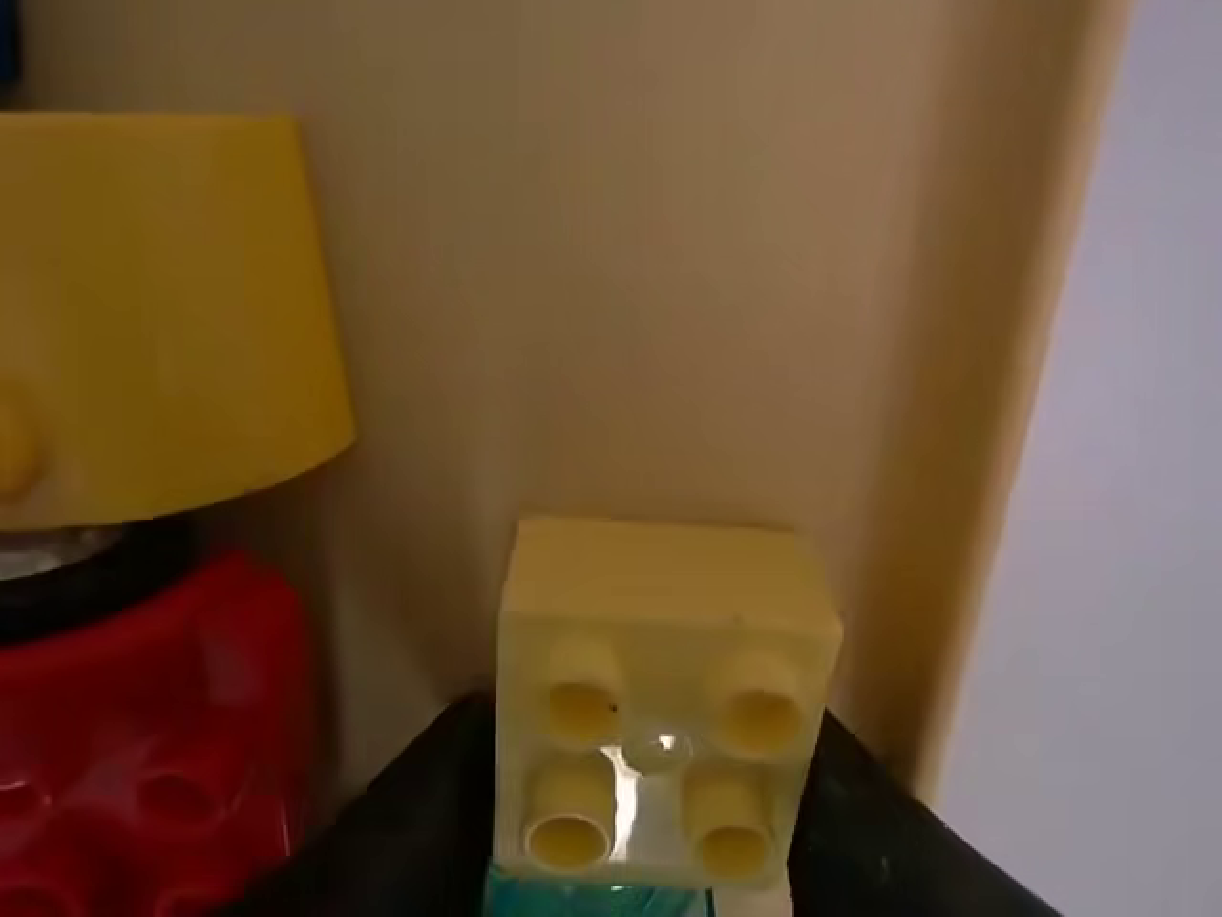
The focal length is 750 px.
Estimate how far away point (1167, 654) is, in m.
0.094
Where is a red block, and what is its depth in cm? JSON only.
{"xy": [161, 736], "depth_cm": 6.7}
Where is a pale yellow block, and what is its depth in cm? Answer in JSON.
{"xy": [659, 660], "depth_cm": 7.2}
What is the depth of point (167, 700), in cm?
6.7
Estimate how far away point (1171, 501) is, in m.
0.085
